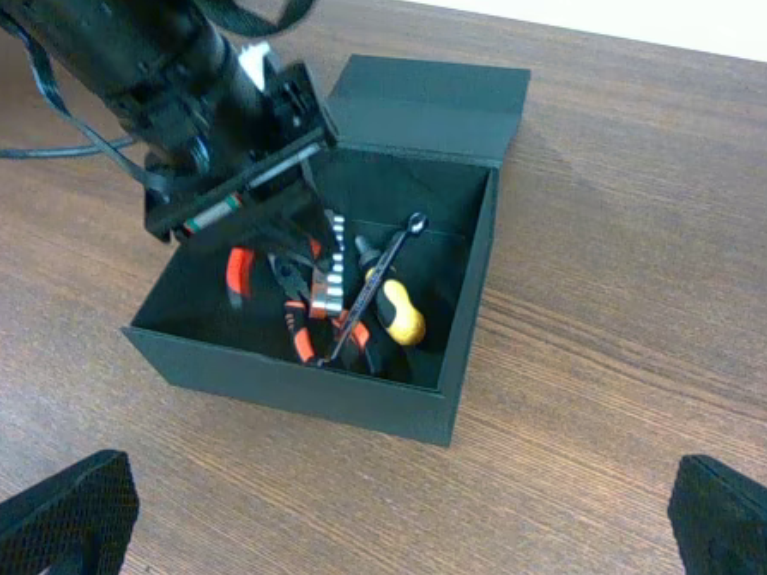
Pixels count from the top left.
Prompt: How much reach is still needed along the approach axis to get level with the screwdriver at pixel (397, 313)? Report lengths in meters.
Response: 0.271 m

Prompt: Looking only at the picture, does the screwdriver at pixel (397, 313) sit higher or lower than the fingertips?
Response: higher

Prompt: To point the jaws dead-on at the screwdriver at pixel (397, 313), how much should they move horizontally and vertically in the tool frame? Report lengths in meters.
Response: left: 0.005 m; down: 0.113 m

